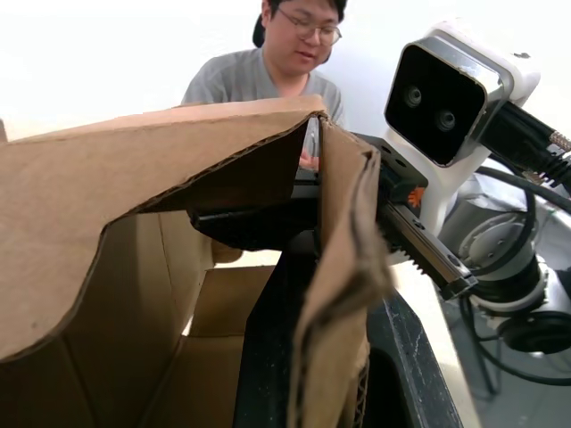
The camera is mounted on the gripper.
How much distance separates the camera from point (490, 323)? Tell me briefly. Point (490, 323) sits about 0.303 m away.
What's the depth of point (51, 263) in this frame? Tell me briefly. 0.070 m.
Tell me the distance from the camera to point (463, 235). Tell me briefly. I'd say 0.223 m.
Which one is closer up, point (512, 339) or point (470, 212)? Tell me briefly. Point (470, 212), I think.
